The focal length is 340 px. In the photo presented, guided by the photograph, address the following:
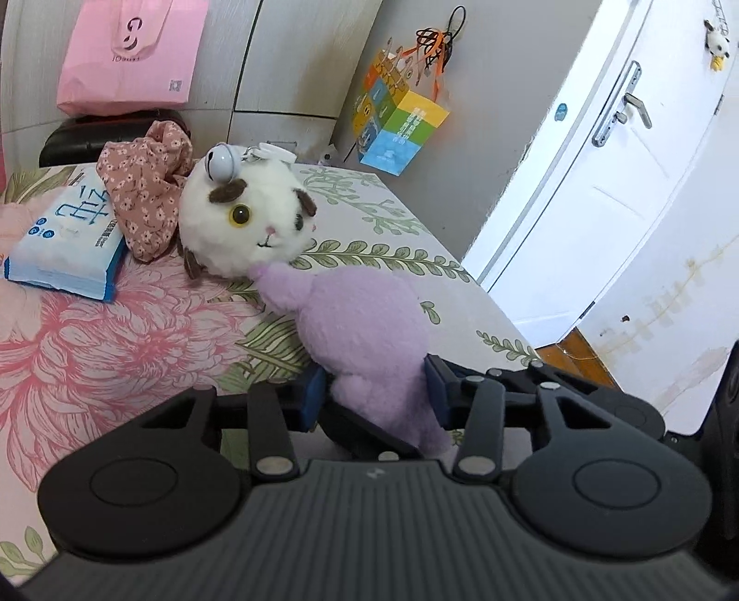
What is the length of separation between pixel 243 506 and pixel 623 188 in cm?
103.3

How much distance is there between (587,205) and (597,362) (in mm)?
924

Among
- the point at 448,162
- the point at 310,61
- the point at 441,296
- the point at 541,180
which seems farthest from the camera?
the point at 310,61

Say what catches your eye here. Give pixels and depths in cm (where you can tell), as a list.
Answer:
- flowered bed sheet (115, 351): 12.7 cm
- white cat plush (250, 226): 15.6 cm
- pink floral cloth (143, 198): 15.9 cm
- purple plush toy (364, 324): 14.1 cm
- blue tissue pack (64, 240)
- white door (601, 185): 68.3 cm

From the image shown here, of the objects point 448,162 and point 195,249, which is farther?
point 448,162

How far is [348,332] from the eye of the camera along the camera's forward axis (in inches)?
5.46

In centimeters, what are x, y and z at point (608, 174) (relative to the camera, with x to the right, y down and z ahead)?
(57.1, -26.8, 66.2)

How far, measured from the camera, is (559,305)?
1092 mm

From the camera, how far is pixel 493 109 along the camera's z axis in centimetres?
56.8

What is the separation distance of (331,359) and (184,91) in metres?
0.72

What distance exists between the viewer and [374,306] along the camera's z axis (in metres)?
0.15

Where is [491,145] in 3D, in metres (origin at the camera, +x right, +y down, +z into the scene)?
(0.222, -0.264, 0.587)

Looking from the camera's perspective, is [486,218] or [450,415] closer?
[450,415]

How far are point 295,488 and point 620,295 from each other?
1580mm

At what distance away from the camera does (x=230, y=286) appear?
0.612ft

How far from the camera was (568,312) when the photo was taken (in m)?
1.20

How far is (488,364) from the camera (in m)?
0.22

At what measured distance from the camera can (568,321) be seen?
1298 mm
